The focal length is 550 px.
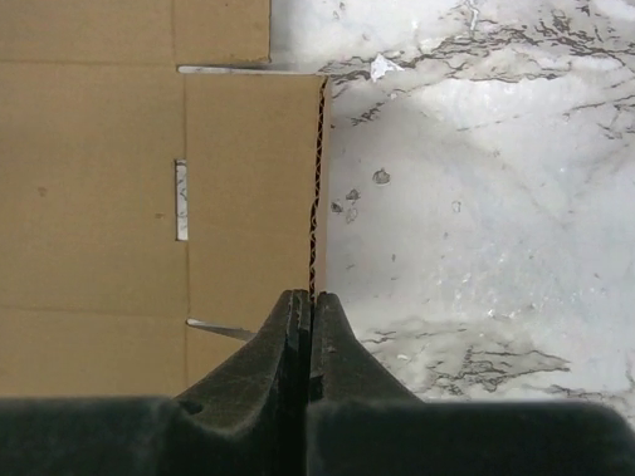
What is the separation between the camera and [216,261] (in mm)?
204

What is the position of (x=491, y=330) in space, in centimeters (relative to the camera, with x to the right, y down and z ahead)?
(6.5, 3.5, 20.2)

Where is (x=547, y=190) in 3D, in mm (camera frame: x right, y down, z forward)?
(81, -17, 189)

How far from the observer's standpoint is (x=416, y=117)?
18.7 cm

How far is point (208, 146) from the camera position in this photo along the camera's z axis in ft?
0.637

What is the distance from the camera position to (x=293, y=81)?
0.613ft

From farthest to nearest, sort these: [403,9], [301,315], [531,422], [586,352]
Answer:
[586,352] → [403,9] → [301,315] → [531,422]

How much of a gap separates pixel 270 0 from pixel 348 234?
0.084m

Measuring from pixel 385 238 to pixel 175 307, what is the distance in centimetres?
8.4

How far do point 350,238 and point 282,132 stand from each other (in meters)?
0.045

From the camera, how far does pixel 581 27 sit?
0.176 metres

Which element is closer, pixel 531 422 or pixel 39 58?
pixel 531 422

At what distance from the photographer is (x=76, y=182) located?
0.659 ft

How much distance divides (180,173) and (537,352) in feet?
0.485

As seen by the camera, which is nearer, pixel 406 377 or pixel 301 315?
pixel 301 315

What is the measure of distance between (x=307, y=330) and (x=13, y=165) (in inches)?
5.80

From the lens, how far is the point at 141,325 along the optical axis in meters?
0.212

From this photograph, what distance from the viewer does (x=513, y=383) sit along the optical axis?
0.206 metres

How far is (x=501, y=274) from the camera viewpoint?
19.7cm

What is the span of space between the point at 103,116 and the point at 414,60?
0.362ft

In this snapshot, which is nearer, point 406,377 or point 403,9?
point 403,9

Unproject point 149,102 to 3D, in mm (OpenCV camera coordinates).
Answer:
(-59, -48, 192)

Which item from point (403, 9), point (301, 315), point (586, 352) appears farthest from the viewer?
point (586, 352)
